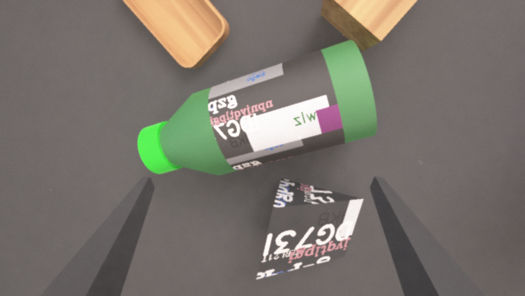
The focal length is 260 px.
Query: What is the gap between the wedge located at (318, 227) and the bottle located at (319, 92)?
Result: 0.8 inches
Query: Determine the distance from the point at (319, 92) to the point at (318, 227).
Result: 3.4 inches
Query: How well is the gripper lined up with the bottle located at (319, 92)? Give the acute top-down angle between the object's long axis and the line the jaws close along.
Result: 17°
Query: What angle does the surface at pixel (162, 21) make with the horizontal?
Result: 0°
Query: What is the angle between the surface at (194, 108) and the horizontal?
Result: 39°
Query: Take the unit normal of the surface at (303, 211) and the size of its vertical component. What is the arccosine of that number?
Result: 39°
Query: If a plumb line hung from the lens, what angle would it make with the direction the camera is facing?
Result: 16°
